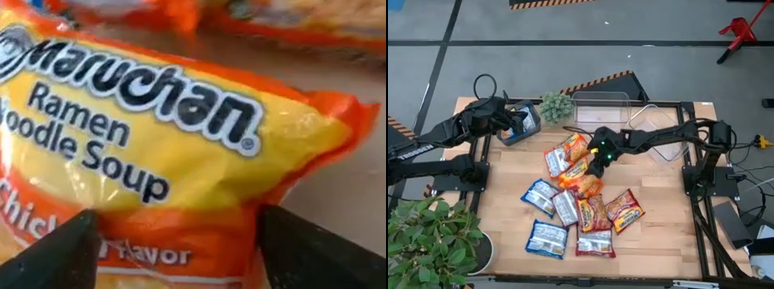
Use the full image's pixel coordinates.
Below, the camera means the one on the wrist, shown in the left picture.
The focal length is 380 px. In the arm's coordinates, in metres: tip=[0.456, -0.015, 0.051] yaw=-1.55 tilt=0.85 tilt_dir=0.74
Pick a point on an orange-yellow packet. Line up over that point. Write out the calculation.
Orange-yellow packet: pixel (144, 187)
Where the gripper would land: (179, 227)
Gap right in the image ≈ 0.000 m
Gap up in the image ≈ 0.010 m
Image right, in the arm's axes = (cos(yaw), sin(yaw)) = (cos(-1.55), sin(-1.55)) = (0.021, -1.000)
Image up, in the arm's axes = (-sin(yaw), cos(yaw)) = (1.000, 0.021)
Move = gap right × image right + gap up × image up = 0.000 × (0.021, -1.000) + 0.010 × (1.000, 0.021) = (0.010, 0.000) m
New position = tip + move = (0.456, -0.015) + (0.010, 0.000) = (0.466, -0.015) m
Length of the move = √(0.010² + 0.000²) = 0.010 m
Already lined up (within 0.02 m)? 0.010 < 0.02, so yes
